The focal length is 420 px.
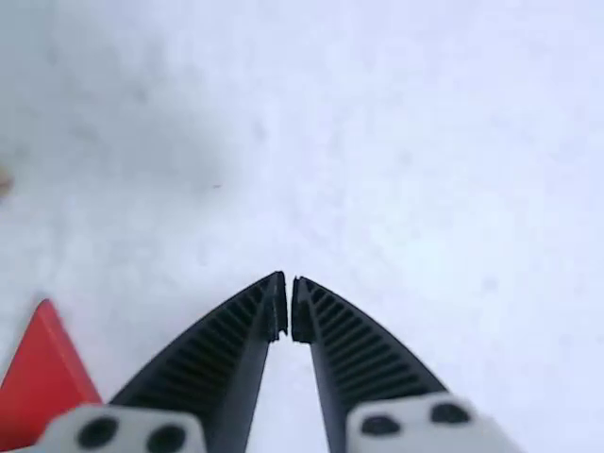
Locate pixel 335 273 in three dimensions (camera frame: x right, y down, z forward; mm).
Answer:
(9, 19, 176)

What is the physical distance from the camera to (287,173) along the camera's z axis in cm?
16.0

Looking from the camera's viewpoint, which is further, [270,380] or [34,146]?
[270,380]

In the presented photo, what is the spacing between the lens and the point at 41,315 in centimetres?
17.4

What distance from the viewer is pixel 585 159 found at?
0.526ft

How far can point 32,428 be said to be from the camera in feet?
0.652

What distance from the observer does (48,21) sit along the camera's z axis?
0.458 ft

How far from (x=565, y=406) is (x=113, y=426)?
20.9cm

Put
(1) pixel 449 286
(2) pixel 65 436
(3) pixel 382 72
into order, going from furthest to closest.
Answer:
(1) pixel 449 286, (3) pixel 382 72, (2) pixel 65 436

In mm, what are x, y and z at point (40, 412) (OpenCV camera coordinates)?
(-126, 86, 195)

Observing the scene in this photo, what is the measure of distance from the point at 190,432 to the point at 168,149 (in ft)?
0.362

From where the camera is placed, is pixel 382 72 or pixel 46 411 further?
pixel 46 411

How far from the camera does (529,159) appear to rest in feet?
0.524

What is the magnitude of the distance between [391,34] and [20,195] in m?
0.148

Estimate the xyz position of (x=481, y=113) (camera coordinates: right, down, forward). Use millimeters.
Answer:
(60, -40, 152)

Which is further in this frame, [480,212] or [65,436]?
[480,212]

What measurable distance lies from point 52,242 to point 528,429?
23.3 centimetres

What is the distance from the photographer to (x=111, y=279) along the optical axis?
176 millimetres

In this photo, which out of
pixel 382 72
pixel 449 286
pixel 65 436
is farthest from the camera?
pixel 449 286

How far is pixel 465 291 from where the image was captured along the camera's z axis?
18.0cm

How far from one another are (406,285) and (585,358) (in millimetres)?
92

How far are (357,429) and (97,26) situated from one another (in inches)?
5.68

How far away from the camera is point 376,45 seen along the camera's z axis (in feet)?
0.471
